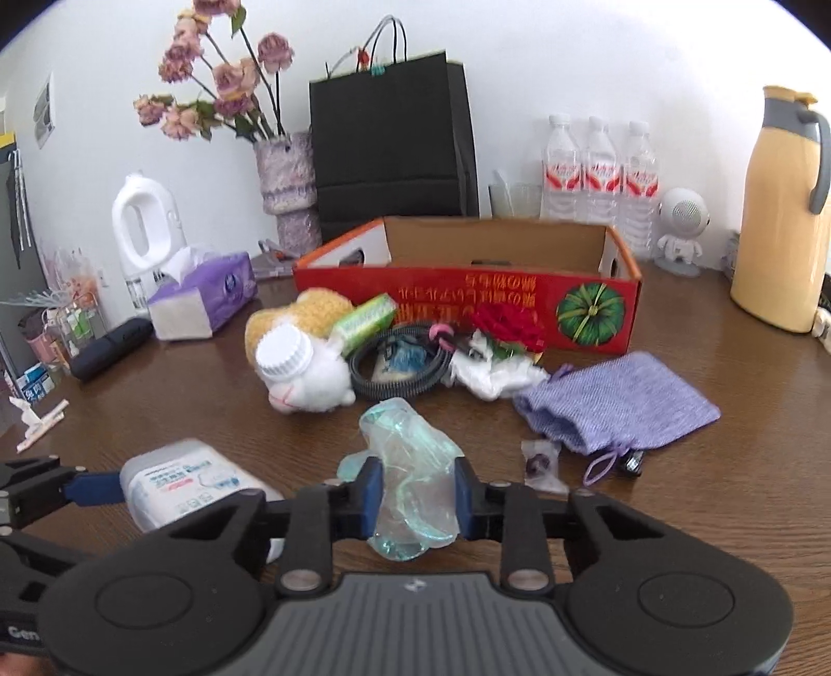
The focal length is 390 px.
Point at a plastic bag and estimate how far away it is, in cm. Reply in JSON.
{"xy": [416, 519], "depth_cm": 12.7}
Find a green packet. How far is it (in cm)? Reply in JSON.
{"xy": [370, 317], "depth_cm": 30.9}
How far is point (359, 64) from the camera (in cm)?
47.2
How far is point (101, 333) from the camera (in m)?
1.359
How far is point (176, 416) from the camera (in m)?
0.293
